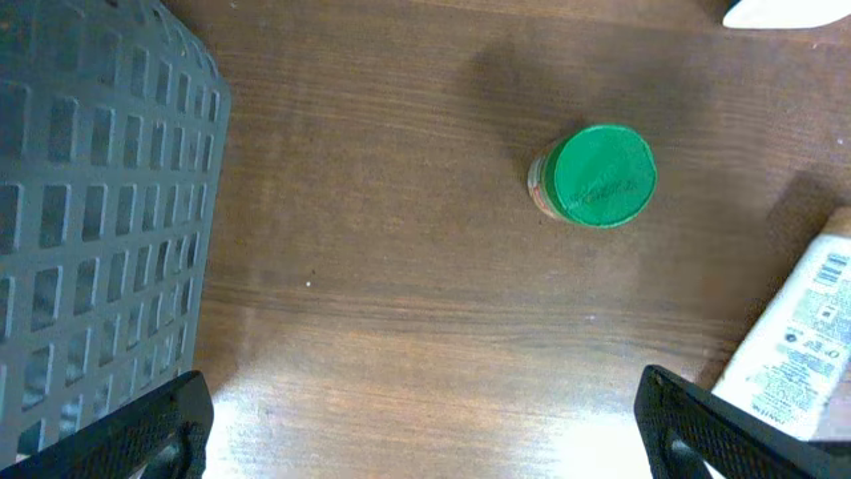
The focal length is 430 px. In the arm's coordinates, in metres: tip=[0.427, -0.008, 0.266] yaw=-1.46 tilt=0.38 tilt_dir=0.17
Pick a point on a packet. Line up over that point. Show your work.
Packet: pixel (798, 338)
Spot straight below the gripper: (434, 255)
Error right in the image ≈ 0.290 m
Error up in the image ≈ -0.060 m
Image right, in the arm's axes = (cos(yaw), sin(yaw)) = (cos(-1.46), sin(-1.46)) = (0.111, -0.994)
Image up, in the arm's axes = (-sin(yaw), cos(yaw)) = (0.994, 0.111)
Move = error right × image right + error up × image up = 0.290 × (0.111, -0.994) + (-0.060) × (0.994, 0.111) = (-0.027, -0.295) m
Goal = tip + move = (0.427, -0.008) + (-0.027, -0.295) = (0.400, -0.303) m
Length of the move = √((-0.027)² + (-0.295)²) = 0.296 m
Lined up before the move (within 0.02 m)? 0.296 ≥ 0.02, so no
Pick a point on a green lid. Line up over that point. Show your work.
Green lid: pixel (601, 176)
Spot straight below the gripper: (434, 255)
Error right in the image ≈ 0.108 m
Error up in the image ≈ 0.061 m
Image right, in the arm's axes = (cos(yaw), sin(yaw)) = (cos(-1.46), sin(-1.46)) = (0.111, -0.994)
Image up, in the arm's axes = (-sin(yaw), cos(yaw)) = (0.994, 0.111)
Move = error right × image right + error up × image up = 0.108 × (0.111, -0.994) + 0.061 × (0.994, 0.111) = (0.073, -0.101) m
Goal = tip + move = (0.427, -0.008) + (0.073, -0.101) = (0.500, -0.109) m
Length of the move = √(0.073² + (-0.101)²) = 0.125 m
Lined up before the move (within 0.02 m)? 0.125 ≥ 0.02, so no
